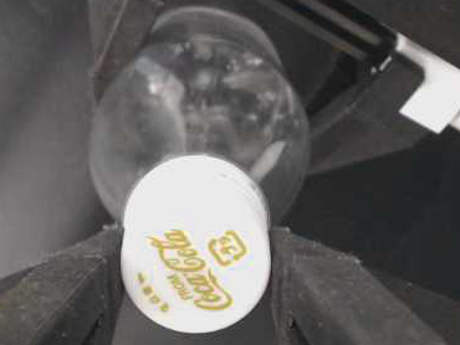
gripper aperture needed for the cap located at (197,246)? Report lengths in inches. 1.1 in
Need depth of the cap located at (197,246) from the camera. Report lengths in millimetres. 149 mm
